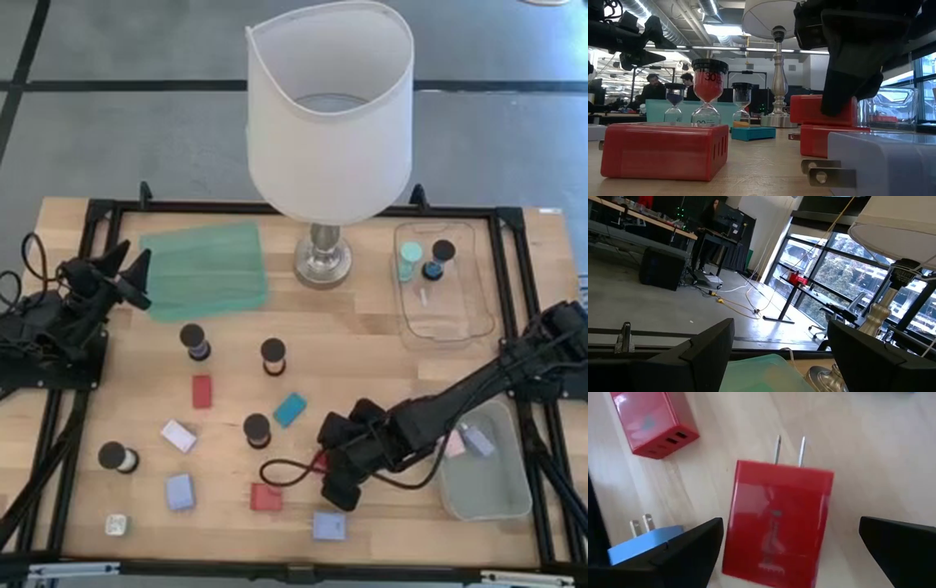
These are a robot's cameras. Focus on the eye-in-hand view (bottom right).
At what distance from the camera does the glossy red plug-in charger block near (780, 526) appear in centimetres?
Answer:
8.6 cm.
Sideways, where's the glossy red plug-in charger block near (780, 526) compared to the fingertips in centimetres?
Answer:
Probably 0.9 cm to the left.
